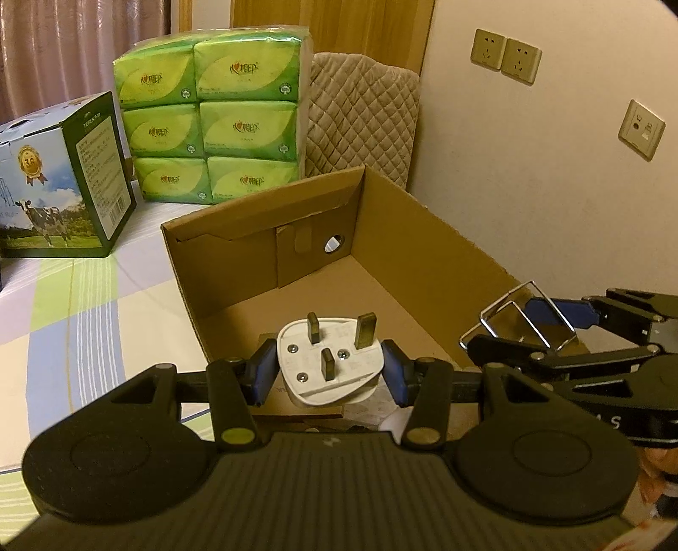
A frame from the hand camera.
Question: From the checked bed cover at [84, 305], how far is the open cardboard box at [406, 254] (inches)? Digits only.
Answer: 15.2

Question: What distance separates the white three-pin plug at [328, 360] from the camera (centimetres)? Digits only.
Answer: 12.0

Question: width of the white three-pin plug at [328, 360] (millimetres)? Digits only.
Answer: 45

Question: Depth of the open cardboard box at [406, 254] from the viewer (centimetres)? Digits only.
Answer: 31.8

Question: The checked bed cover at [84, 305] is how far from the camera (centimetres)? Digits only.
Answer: 30.1

